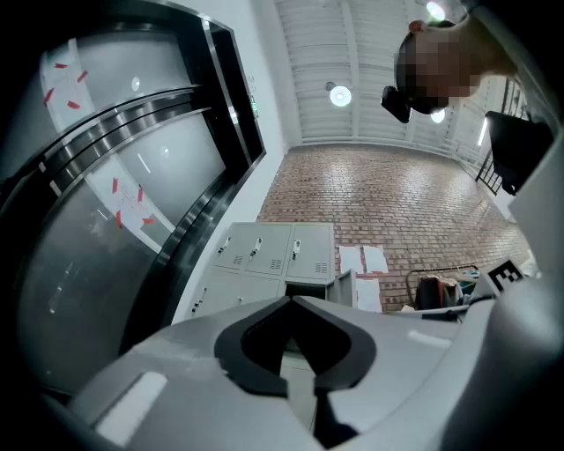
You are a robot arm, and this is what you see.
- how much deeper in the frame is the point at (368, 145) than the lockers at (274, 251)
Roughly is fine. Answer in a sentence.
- That's about 6 feet.
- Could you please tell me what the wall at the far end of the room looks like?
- It looks like brown brick.
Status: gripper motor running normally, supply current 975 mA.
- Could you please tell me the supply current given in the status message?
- The supply current is 975 mA.
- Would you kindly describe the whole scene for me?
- This is a fisheye indoor view with a black gripper at the bottom, a bank of light-coloured metal lockers beyond it, and a brick-patterned wall behind. On the left are large dark-framed glass panels with red marks on white patches, and a person with a blurred face leans in at the upper right. Bright lights hang from a white ceiling.
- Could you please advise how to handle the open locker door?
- Swing it gently on its hinge.
